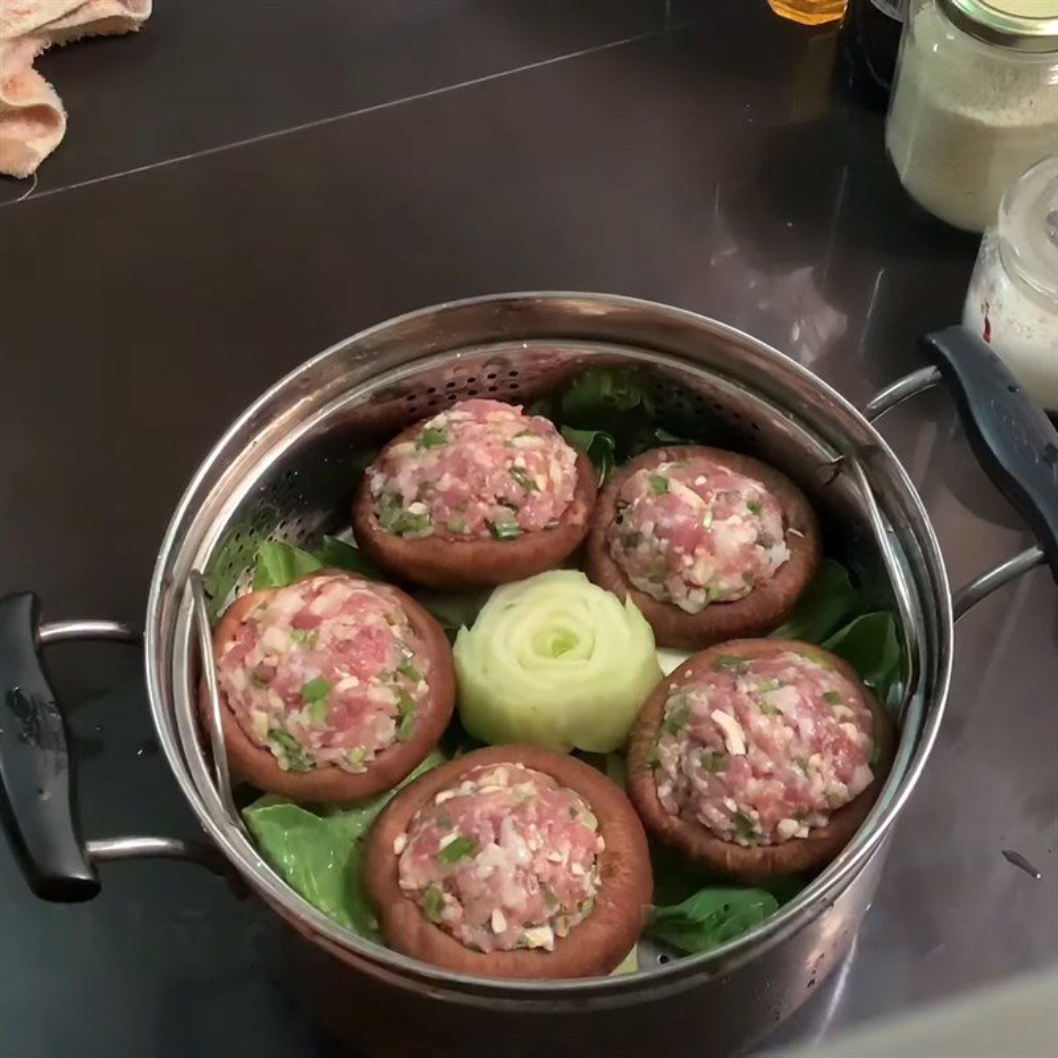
Q: Could you estimate how far the minced meat filling at 763,749 is from the camera? A rough figure will do.
A: 56 cm
Q: The spot at 717,344 — depth? A rough figure will do.
A: 61 cm
Q: Roughly how far is the minced meat filling at 763,749 from the brown mushroom cap at 534,963 in the actual scene? A rough figure will do.
A: 9 cm
Q: depth of the brown mushroom cap at 534,963
A rough figure will do.
A: 54 cm
Q: Is the spot at 630,323 or is the spot at 930,229 the farther one from the camera?
A: the spot at 930,229
Q: Distance, the spot at 630,323 to the spot at 930,229? A rough figure will do.
A: 22 cm
Q: What is the direct line distance between the spot at 717,344 and the spot at 655,820? A rough figure will do.
A: 15 cm
